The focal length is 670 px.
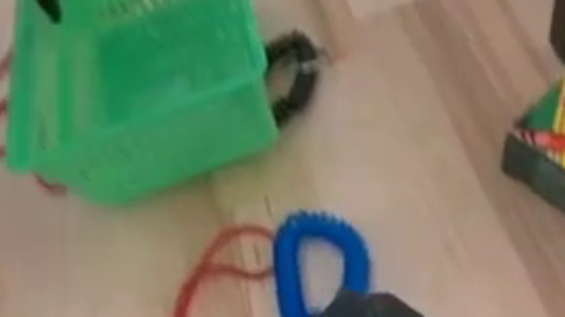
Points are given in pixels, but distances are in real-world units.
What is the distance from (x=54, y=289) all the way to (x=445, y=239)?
0.570 ft

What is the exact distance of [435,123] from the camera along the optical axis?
0.311 meters

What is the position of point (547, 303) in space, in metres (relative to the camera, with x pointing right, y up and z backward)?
(0.101, -0.055, -0.248)

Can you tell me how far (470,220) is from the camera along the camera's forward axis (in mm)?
277

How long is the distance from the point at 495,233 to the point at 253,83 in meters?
0.116

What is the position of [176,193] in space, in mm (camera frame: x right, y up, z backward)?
(-49, -17, -319)

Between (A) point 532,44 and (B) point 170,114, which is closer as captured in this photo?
(B) point 170,114

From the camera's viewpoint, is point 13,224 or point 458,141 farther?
point 13,224

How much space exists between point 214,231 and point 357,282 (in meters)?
0.072

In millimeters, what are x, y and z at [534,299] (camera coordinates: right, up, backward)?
(97, -54, -250)

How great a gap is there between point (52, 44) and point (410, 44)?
0.183 m

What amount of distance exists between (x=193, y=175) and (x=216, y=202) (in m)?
0.016

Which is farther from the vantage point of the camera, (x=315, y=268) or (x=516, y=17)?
(x=516, y=17)

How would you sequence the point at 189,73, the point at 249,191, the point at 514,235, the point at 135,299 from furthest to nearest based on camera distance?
the point at 189,73, the point at 249,191, the point at 135,299, the point at 514,235

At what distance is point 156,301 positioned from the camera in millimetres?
287

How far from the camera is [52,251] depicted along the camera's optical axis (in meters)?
0.315

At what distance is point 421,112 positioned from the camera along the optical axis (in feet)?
1.036

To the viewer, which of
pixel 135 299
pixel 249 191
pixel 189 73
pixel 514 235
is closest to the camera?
pixel 514 235

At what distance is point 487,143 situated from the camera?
0.976 feet

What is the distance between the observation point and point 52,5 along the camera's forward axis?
1.017 feet

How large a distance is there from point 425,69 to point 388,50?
24 mm

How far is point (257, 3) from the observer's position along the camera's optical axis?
0.387m

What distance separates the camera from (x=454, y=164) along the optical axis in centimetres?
29.5
